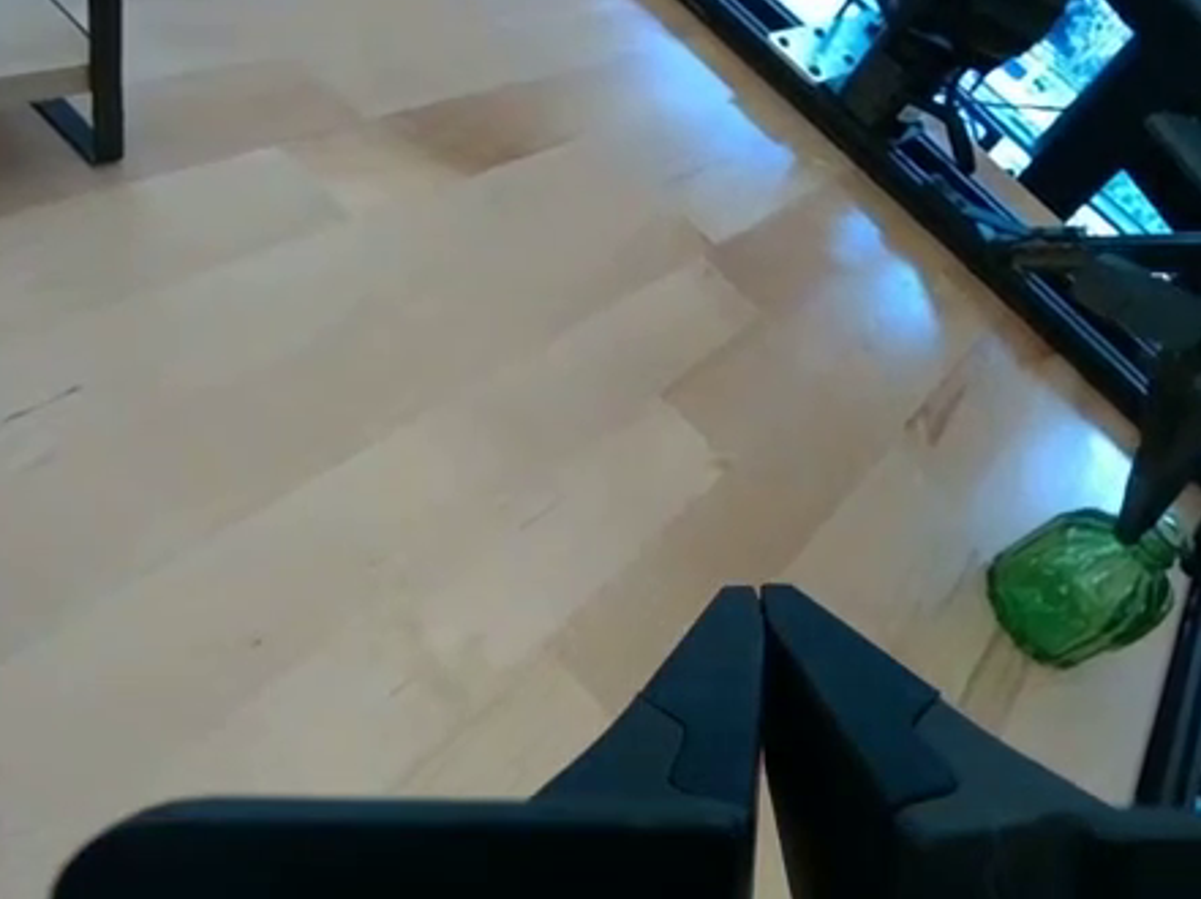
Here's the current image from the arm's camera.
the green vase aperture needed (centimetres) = 8
